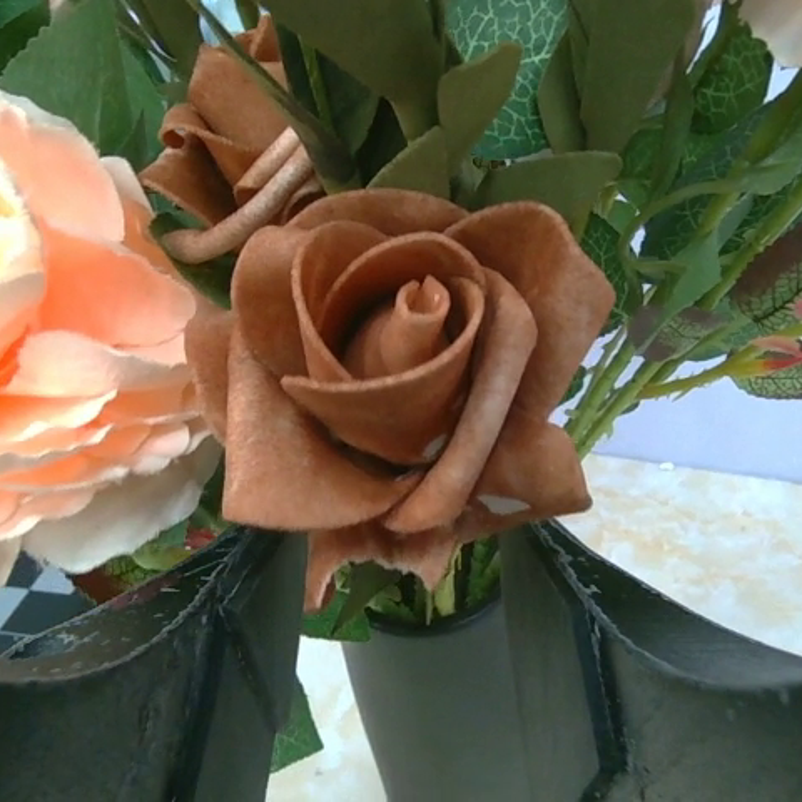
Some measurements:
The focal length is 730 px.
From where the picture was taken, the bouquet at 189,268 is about 10.1 cm away.
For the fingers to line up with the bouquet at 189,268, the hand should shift 2.8 cm to the left.
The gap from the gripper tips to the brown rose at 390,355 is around 7.5 cm.
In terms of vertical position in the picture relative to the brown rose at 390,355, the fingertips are further down.
